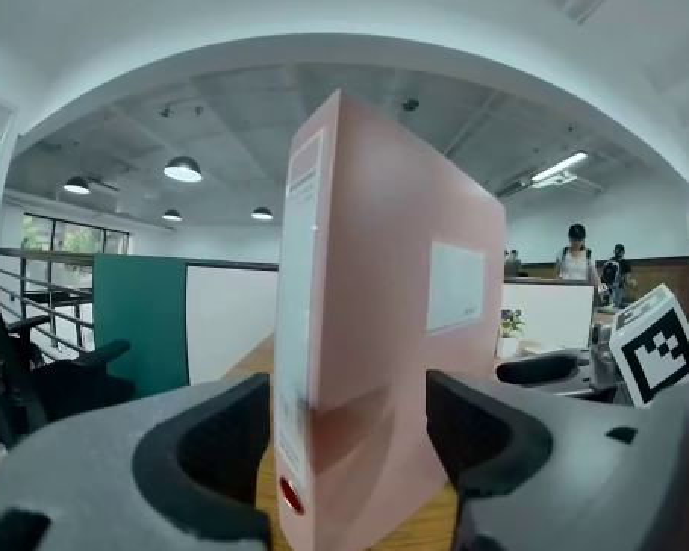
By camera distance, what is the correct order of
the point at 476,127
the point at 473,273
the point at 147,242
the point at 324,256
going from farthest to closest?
the point at 147,242 > the point at 476,127 > the point at 473,273 > the point at 324,256

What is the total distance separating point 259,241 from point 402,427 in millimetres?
5983

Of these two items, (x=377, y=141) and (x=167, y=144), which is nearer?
(x=377, y=141)

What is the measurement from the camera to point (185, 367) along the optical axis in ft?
2.472

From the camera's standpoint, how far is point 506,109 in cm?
233.6

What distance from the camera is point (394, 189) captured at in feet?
0.352

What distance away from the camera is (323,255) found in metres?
0.089

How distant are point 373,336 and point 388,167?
3.26 inches

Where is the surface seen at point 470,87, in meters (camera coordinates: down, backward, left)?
(-2.385, -2.143, -1.608)

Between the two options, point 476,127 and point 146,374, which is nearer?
point 146,374

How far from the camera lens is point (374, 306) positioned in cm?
10.4

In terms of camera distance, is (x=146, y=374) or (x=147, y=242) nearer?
(x=146, y=374)

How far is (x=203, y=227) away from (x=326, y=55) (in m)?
5.887

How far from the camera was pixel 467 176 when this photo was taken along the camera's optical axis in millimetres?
157

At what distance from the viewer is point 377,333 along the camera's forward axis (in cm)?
10.6

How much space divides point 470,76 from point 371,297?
1578 mm

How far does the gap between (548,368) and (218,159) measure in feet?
18.327

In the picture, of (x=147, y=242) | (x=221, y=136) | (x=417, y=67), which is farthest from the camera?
(x=147, y=242)

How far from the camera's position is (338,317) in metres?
0.093

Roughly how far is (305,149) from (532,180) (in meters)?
5.016

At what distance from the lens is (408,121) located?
3.134 m

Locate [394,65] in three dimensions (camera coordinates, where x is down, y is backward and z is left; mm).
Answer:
(-1157, -960, -277)

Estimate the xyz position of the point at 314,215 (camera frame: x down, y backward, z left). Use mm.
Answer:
(-26, -95, 13)
